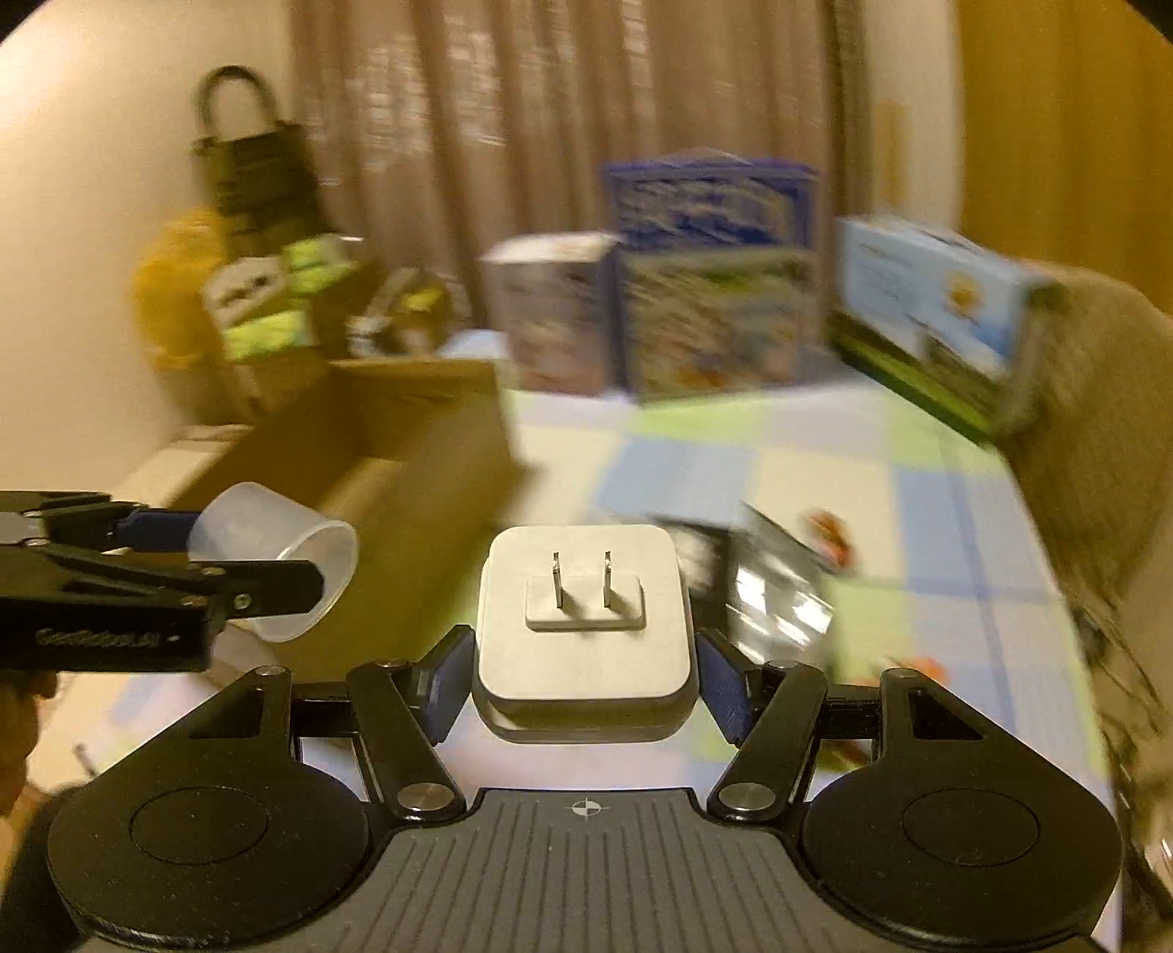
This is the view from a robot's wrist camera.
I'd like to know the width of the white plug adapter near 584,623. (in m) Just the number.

0.051

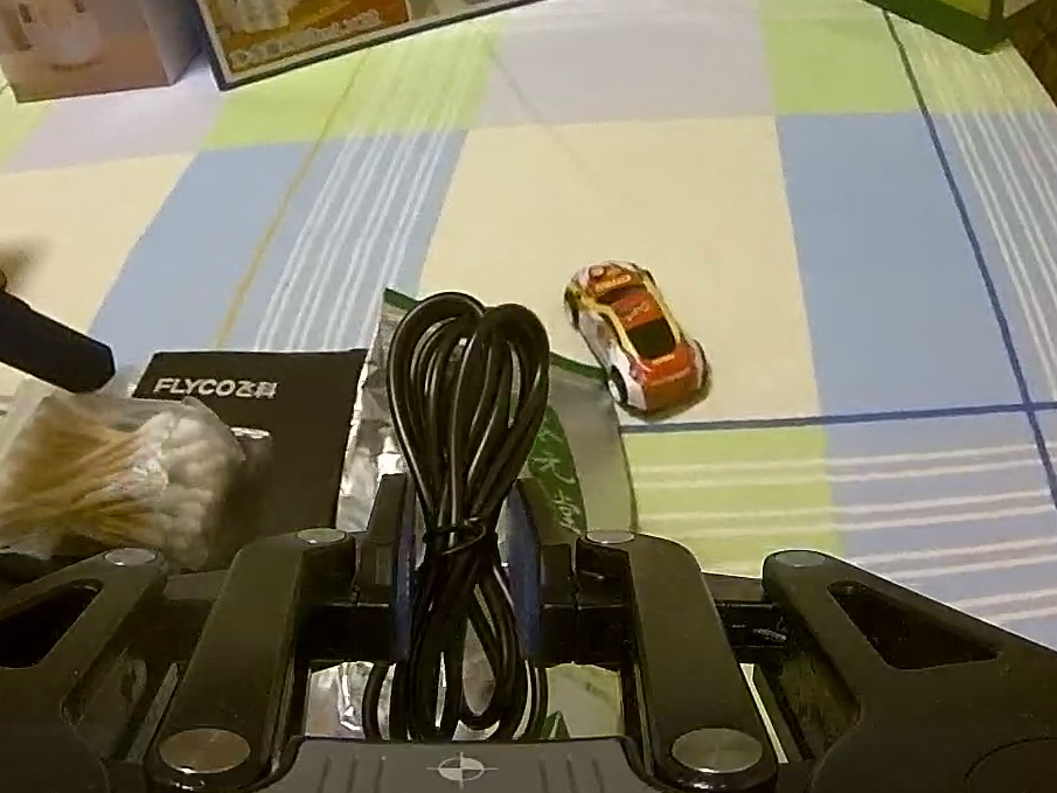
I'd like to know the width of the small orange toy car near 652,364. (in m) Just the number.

0.029

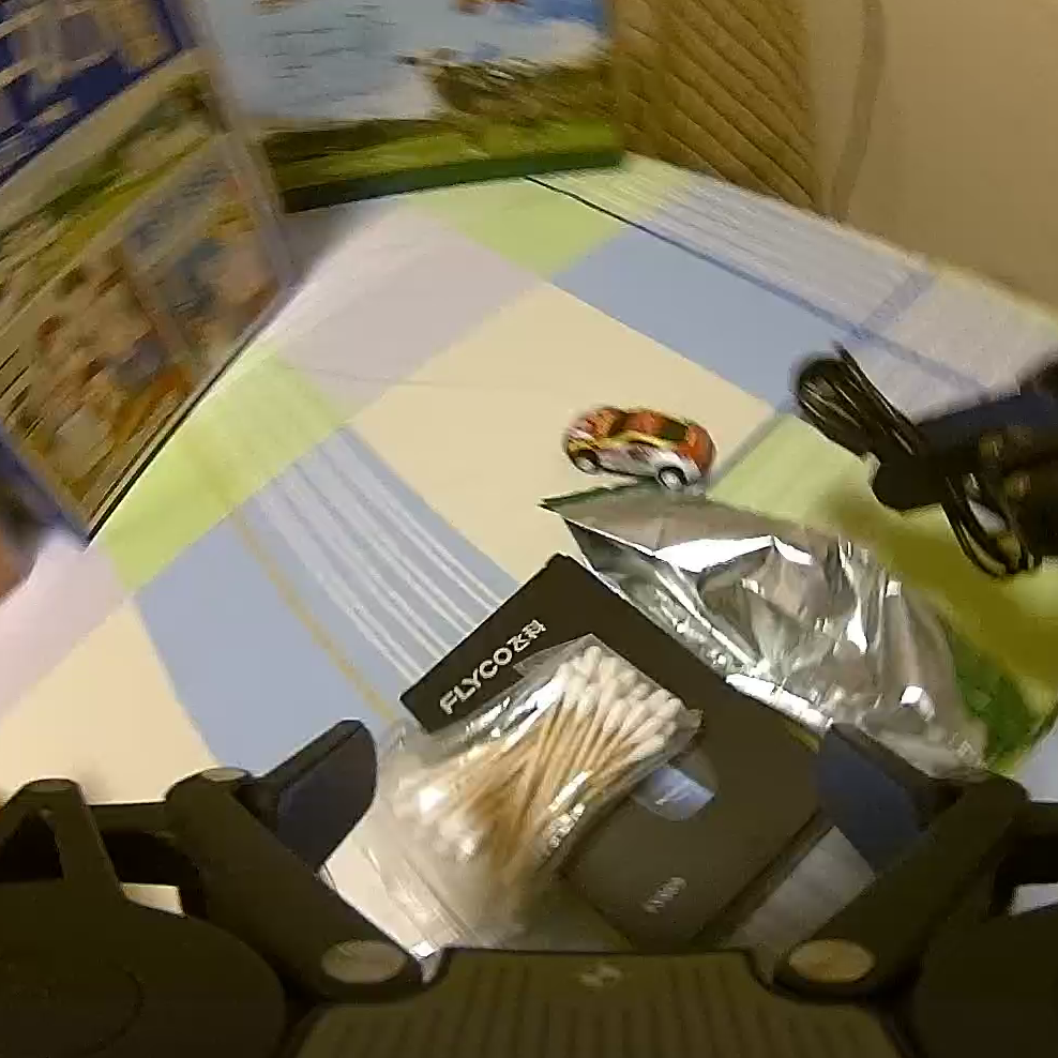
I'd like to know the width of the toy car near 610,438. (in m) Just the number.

0.028

